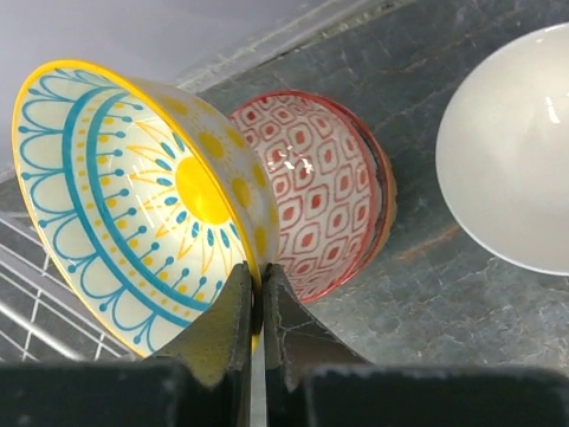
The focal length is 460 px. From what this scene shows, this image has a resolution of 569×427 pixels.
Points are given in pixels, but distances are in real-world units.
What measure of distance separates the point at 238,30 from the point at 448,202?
19.4cm

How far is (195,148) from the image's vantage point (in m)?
0.12

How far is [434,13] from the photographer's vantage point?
1.015 ft

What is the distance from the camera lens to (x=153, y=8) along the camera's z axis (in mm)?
281

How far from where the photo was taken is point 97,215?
0.662 ft

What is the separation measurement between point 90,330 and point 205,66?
272mm

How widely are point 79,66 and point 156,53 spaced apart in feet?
0.69

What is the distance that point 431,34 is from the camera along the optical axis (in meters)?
0.31

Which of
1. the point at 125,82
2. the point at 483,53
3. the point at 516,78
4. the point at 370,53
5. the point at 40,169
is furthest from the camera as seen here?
the point at 370,53

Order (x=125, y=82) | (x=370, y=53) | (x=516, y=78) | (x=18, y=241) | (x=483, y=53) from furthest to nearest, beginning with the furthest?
(x=18, y=241)
(x=370, y=53)
(x=483, y=53)
(x=516, y=78)
(x=125, y=82)

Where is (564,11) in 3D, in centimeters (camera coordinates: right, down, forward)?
(16.3, -11.8, 27.7)

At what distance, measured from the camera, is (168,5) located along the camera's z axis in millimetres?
283

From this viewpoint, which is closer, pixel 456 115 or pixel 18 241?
pixel 456 115

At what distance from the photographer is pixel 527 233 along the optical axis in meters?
0.24

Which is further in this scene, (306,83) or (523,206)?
(306,83)

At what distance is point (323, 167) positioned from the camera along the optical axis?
0.759 feet

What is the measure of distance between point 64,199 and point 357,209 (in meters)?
0.14

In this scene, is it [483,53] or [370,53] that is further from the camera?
[370,53]

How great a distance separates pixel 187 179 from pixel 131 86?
0.07 m

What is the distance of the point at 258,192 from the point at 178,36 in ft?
0.72

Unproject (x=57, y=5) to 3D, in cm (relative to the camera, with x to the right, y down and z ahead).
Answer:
(-12.7, -11.7, 25.5)

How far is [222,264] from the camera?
194 millimetres

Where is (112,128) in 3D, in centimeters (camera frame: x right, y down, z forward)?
(-7.0, -3.5, 18.6)
